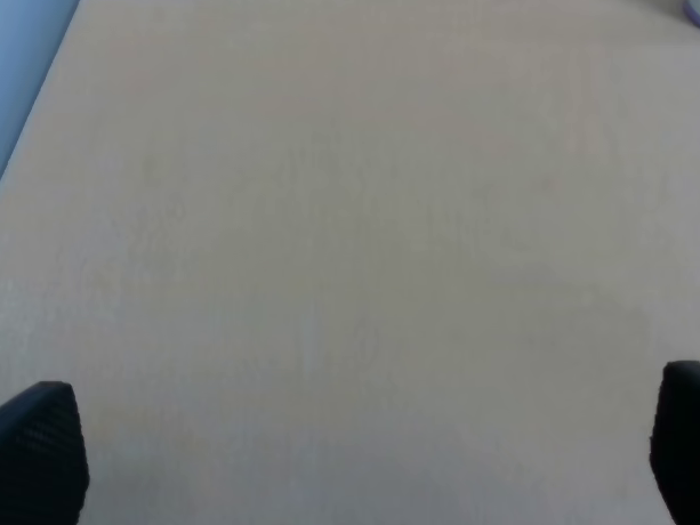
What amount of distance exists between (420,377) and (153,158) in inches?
9.23

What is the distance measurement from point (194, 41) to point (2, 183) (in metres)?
0.176

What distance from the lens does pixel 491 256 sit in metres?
0.426

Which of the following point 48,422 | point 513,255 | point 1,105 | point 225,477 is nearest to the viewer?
point 48,422

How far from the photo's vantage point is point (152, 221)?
0.443m

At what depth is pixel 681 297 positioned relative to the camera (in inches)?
16.10

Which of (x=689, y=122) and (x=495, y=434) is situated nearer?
(x=495, y=434)

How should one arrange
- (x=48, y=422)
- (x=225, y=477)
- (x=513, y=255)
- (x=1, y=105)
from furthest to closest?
(x=1, y=105) → (x=513, y=255) → (x=225, y=477) → (x=48, y=422)

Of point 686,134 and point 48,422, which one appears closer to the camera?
point 48,422

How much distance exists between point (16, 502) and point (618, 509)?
0.317 meters

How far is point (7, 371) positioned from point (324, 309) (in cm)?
17.9

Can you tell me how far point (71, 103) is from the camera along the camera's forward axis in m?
0.500

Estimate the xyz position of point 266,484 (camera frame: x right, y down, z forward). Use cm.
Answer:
(-4.2, 11.2, 35.4)

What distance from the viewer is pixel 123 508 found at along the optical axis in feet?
1.143

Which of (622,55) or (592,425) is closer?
(592,425)

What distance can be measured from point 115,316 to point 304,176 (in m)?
0.149

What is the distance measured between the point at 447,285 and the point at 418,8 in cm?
25.4

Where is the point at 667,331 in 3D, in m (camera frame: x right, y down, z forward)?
(0.179, 0.039, 0.397)

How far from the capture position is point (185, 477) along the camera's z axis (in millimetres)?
356

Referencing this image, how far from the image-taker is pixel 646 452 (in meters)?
0.361

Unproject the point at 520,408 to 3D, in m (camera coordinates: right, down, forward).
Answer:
(0.091, 0.078, 0.374)

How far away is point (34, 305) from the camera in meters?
0.411

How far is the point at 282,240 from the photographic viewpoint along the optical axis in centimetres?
43.4
